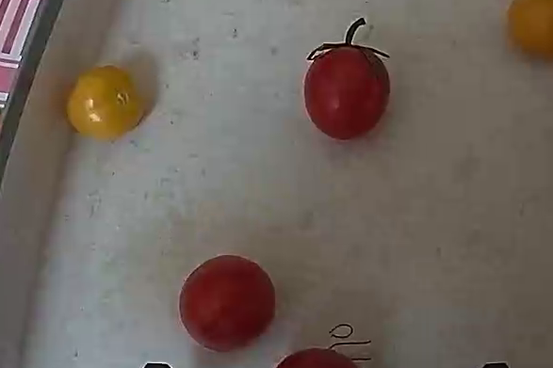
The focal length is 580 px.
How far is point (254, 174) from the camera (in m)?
0.151
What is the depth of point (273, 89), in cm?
15.8
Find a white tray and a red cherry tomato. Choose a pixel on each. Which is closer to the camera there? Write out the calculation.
White tray: at (459, 232), depth ≈ 14.8 cm
Red cherry tomato: at (228, 301), depth ≈ 12.2 cm
Compare the depths: 12.2 < 14.8
Answer: red cherry tomato
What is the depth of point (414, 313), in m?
0.142
